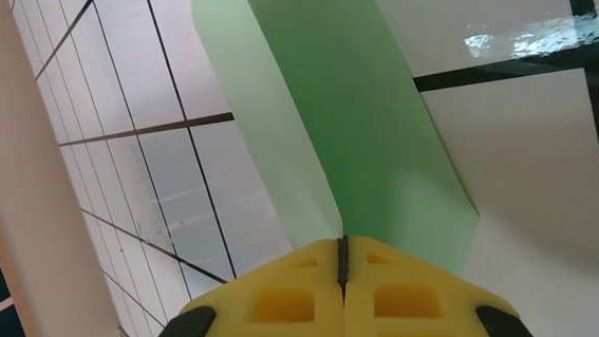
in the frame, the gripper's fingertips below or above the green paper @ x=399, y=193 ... below
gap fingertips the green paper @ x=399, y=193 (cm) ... 3.5
